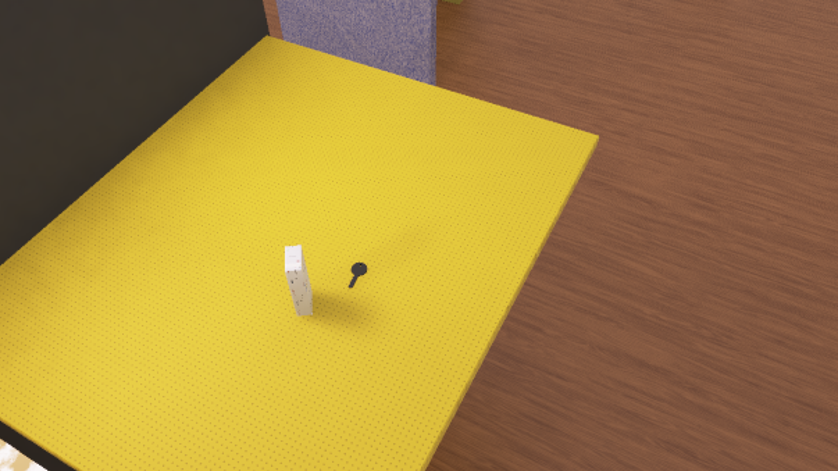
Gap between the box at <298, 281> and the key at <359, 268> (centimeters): 6.1 cm
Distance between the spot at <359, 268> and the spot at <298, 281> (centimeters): 15.2 cm
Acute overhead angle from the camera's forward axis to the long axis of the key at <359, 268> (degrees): 11 degrees
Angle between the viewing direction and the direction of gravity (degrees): 41 degrees
